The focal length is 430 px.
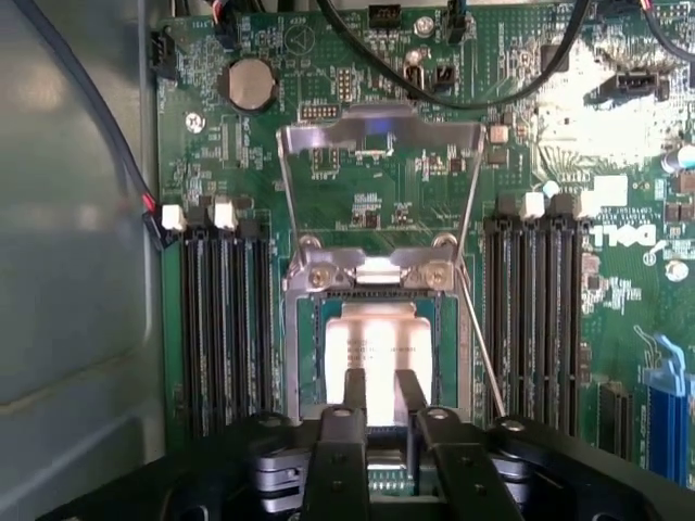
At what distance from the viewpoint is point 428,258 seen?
174 mm

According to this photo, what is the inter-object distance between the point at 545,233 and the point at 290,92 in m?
0.12

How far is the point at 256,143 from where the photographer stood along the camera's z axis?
17.9cm

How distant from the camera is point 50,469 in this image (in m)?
0.12

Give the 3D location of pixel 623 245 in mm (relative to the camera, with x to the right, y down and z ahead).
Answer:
(114, -8, 174)

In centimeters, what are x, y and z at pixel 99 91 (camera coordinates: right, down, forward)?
(-8.2, -5.8, 14.0)

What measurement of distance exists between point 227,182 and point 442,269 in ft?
0.32

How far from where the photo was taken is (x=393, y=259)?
0.565 feet

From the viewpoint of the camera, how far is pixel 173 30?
0.18 meters

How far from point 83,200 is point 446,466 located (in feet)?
0.43

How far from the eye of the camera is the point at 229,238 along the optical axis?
0.17 m

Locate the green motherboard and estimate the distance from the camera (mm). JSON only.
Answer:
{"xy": [359, 205], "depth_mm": 178}

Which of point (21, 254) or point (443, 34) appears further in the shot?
point (443, 34)

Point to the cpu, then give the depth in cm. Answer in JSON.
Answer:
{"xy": [379, 339], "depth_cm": 17.1}

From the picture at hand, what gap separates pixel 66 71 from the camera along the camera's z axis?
129 mm

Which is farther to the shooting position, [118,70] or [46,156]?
[118,70]

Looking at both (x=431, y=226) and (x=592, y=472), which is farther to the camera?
(x=431, y=226)

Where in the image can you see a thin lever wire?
(484, 348)

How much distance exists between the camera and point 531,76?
0.17 meters

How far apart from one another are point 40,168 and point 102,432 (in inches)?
3.53
